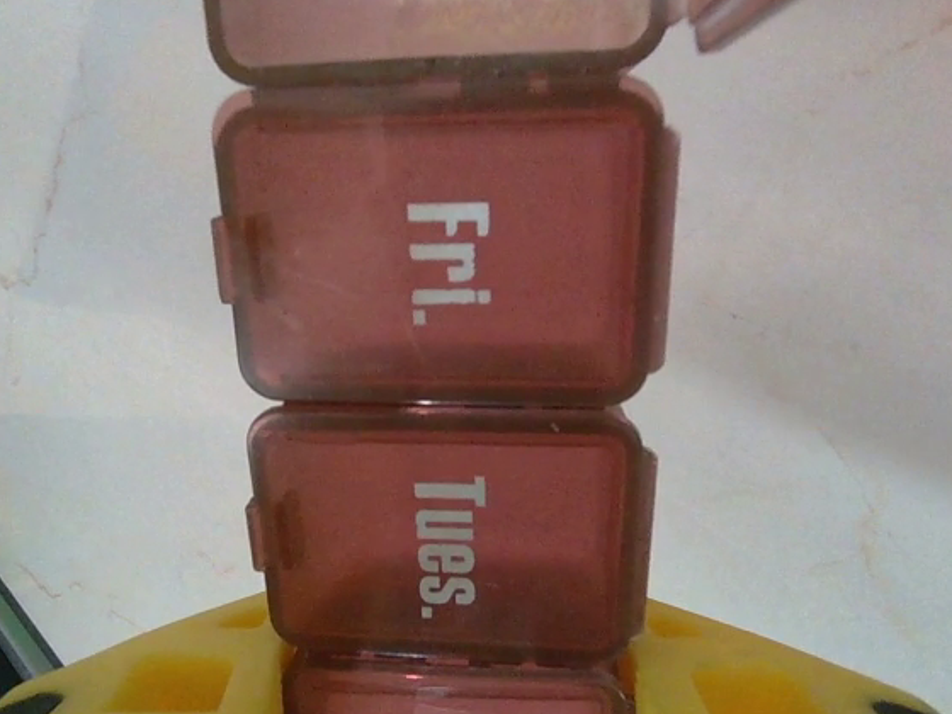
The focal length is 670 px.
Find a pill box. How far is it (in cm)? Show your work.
Location: (481, 534)
Edges: (250, 530), (648, 539)
Span in the image = sqrt((648 - 250)^2 + (539 - 530)^2) = 398 px
Actual span: about 4.3 cm
Depth = focal length * actual span / span in the image = 670 * 4.3 / 398 = 7.2 cm
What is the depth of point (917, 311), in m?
0.15
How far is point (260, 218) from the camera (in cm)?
6.6
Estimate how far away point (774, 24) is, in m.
0.17
